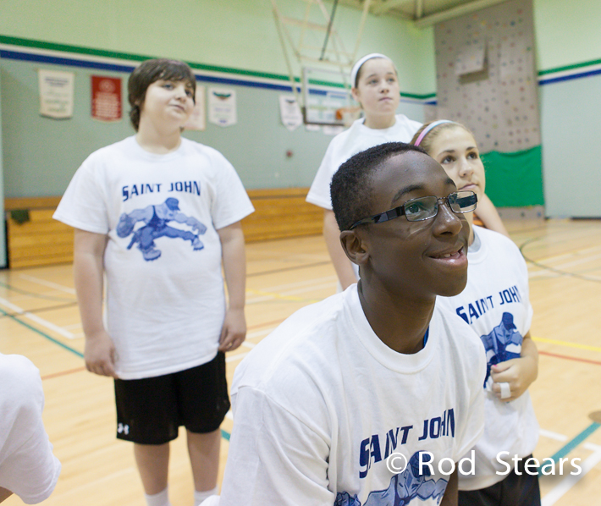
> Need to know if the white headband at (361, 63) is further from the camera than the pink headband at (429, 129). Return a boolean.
True
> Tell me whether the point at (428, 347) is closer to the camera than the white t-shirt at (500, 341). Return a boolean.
True
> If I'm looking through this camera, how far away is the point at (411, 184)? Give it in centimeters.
Approximately 114 cm.
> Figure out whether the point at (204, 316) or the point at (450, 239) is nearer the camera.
The point at (450, 239).
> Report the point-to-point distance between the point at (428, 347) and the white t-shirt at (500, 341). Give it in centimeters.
Approximately 29 cm.
